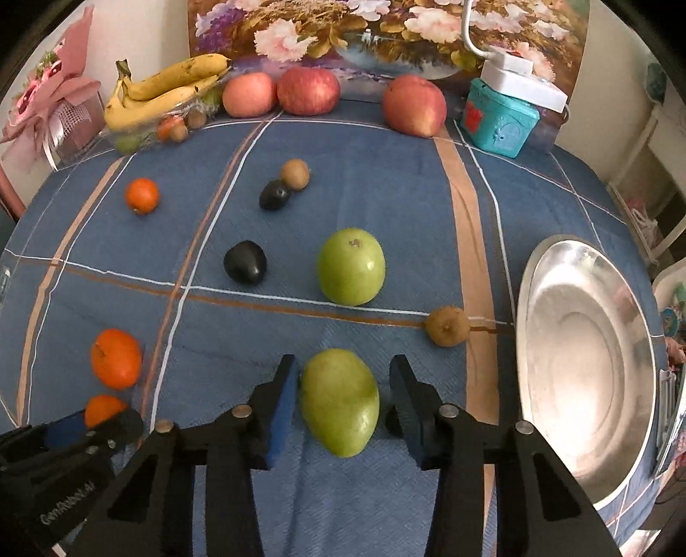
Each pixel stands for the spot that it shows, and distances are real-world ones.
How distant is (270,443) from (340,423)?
0.045 metres

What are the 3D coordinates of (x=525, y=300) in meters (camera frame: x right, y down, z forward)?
(0.114, 0.004, 0.135)

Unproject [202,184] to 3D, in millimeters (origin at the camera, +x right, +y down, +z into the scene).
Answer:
(-132, -103, 208)

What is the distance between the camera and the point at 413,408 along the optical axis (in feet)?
0.261

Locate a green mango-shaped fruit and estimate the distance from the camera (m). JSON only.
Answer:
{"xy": [339, 400], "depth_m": 0.108}

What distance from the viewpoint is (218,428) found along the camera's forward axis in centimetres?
6.7

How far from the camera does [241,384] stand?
0.138m

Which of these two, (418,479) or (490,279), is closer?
(418,479)

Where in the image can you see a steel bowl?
(587, 356)

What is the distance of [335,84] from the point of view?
241 mm

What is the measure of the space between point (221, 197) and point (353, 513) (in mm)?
251

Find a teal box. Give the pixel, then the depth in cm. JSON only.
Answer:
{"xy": [499, 118], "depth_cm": 21.5}

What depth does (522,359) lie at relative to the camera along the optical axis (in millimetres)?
118

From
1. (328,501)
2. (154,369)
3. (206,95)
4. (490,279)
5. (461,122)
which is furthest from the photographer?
(461,122)

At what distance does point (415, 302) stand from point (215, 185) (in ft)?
0.651

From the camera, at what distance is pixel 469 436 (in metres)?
0.062

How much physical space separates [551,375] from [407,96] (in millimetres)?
292

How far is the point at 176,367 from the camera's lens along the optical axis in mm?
138

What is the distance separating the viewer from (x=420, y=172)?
217 mm

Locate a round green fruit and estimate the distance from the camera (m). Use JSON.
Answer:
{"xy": [350, 272], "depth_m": 0.128}

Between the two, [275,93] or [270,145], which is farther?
[275,93]
